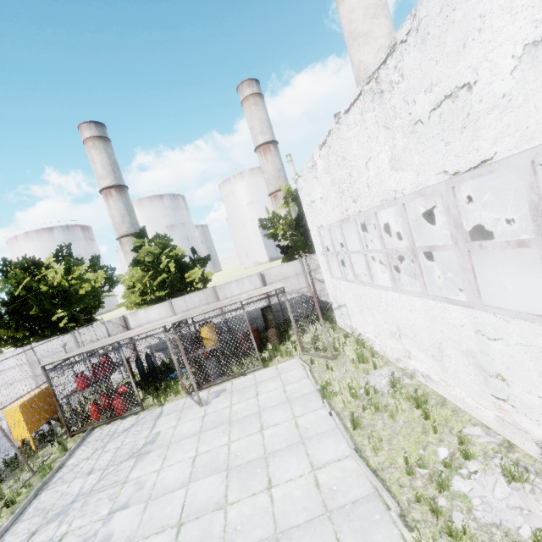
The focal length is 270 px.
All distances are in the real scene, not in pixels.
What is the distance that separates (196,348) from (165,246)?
9634mm

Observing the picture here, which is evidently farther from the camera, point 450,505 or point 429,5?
point 450,505

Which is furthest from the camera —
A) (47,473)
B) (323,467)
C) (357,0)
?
(357,0)

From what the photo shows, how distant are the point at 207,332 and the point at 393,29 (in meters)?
18.8

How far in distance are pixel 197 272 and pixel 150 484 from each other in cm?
1200

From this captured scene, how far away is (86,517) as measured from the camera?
6.67 meters

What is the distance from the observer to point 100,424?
11.3 m

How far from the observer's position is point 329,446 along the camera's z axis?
648 centimetres

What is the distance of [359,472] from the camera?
18.5ft

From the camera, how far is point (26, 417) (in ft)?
35.1

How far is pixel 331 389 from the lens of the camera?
8859 mm

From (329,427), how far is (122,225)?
63.6 metres

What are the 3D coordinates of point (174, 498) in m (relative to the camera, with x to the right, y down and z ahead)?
(-2.27, 5.38, 6.41)

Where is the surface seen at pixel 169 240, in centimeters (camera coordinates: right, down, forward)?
(-743, -221, 1991)

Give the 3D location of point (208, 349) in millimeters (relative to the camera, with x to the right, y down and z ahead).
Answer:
(-2717, 3419, 11828)

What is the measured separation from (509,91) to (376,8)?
16304 mm

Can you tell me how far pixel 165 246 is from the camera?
759 inches

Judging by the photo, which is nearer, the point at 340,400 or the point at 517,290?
the point at 340,400

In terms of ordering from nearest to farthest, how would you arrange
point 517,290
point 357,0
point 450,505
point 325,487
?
point 450,505
point 325,487
point 517,290
point 357,0

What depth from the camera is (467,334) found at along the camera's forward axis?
551 centimetres

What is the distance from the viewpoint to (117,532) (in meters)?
5.95

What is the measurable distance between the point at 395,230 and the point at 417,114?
10221 mm
